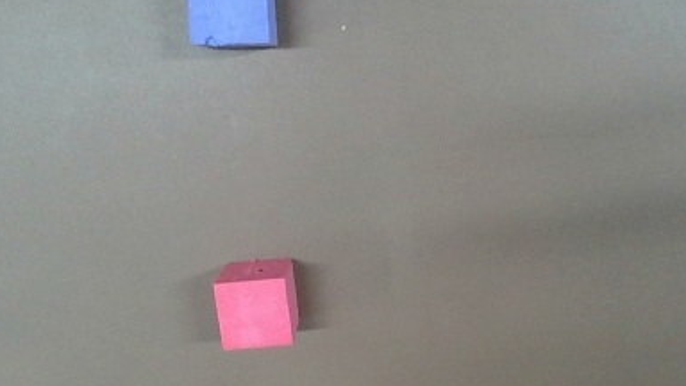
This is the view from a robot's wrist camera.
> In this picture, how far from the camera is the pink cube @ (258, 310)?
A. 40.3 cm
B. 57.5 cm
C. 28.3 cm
B
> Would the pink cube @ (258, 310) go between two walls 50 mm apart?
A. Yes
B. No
B
